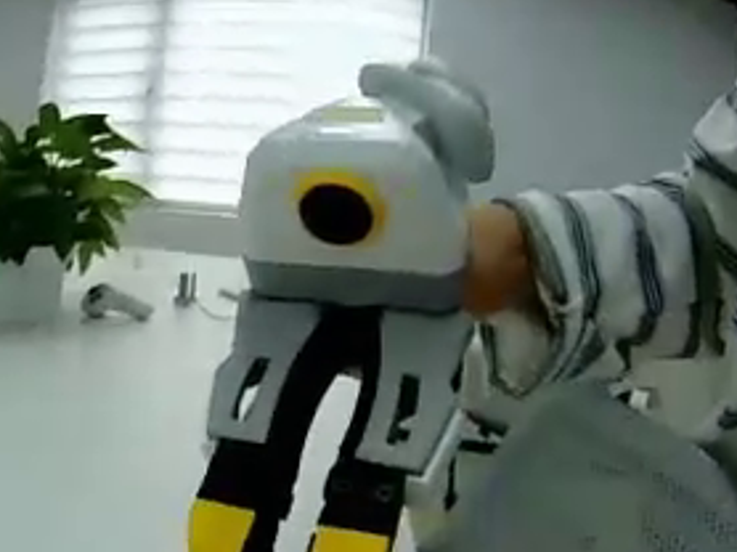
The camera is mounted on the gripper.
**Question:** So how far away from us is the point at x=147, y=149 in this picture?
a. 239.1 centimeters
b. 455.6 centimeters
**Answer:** a

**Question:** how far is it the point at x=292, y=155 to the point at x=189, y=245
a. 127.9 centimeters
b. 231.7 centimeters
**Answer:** b

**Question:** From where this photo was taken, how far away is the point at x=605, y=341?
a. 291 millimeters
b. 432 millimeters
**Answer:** a

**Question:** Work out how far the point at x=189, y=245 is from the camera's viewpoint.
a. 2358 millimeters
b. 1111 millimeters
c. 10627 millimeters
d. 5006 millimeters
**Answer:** a

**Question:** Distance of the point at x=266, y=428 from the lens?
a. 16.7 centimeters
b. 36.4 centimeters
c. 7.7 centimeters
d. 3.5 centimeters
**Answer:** a

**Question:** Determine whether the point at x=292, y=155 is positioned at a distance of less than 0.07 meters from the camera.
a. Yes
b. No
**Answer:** b

